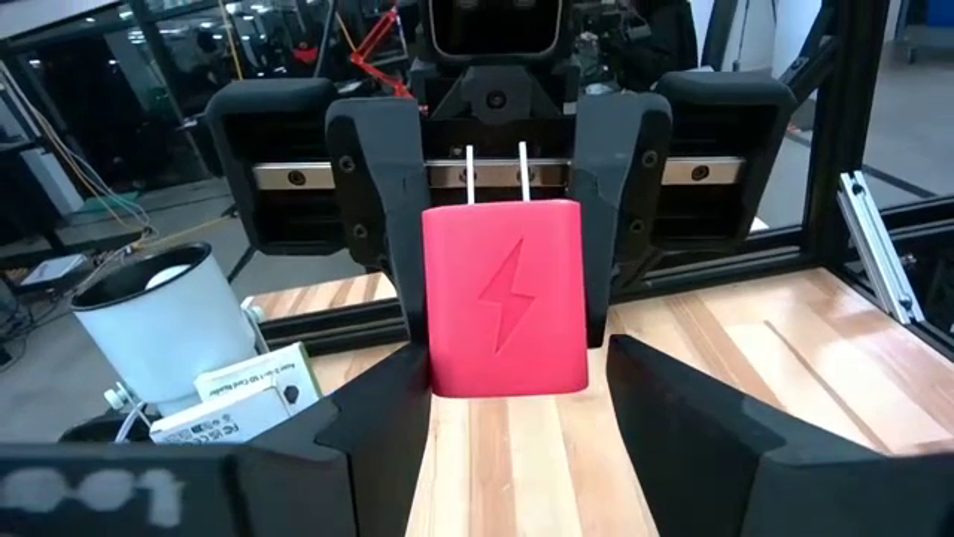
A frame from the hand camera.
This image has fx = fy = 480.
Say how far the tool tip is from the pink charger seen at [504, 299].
Roughly 2 centimeters.
